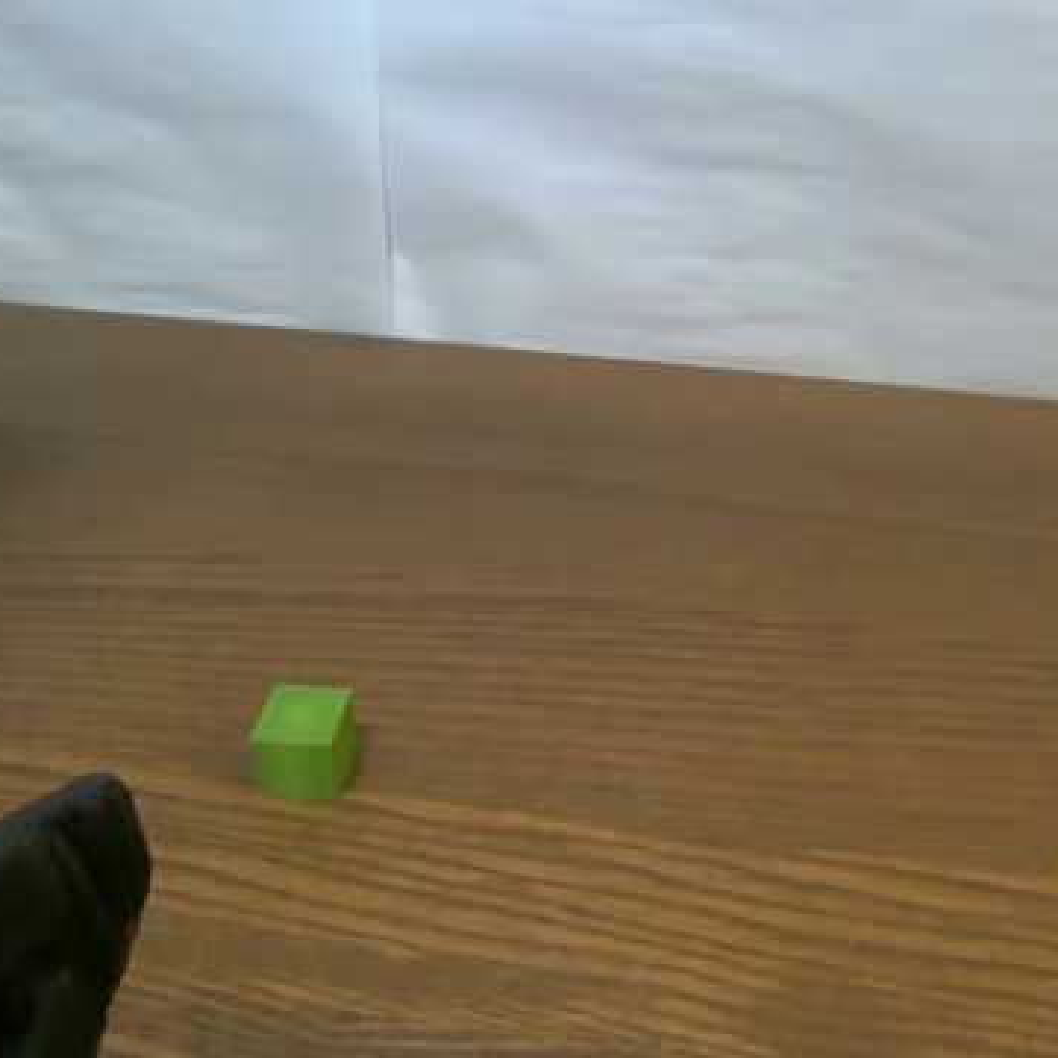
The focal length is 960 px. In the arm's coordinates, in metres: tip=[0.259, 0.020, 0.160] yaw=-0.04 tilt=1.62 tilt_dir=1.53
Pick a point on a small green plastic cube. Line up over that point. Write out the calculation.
Small green plastic cube: at (304, 739)
Going straight down, the gripper lands: below the image
Offset right in the image ≈ -0.103 m
Offset up in the image ≈ 0.152 m
Image right, in the arm's axes = (cos(yaw), sin(yaw)) = (cos(-0.04), sin(-0.04)) = (0.999, -0.040)
Image up, in the arm's axes = (-sin(yaw), cos(yaw)) = (0.040, 0.999)
Move = offset right · image right + offset up · image up = -0.103 · (0.999, -0.040) + 0.152 · (0.040, 0.999) = (-0.097, 0.156) m
Goal = tip + move = (0.259, 0.020) + (-0.097, 0.156) = (0.162, 0.176) m
Length of the move = √((-0.097)² + 0.156²) = 0.184 m
Lined up to begin with (within 0.02 m)? 0.184 ≥ 0.02, so no
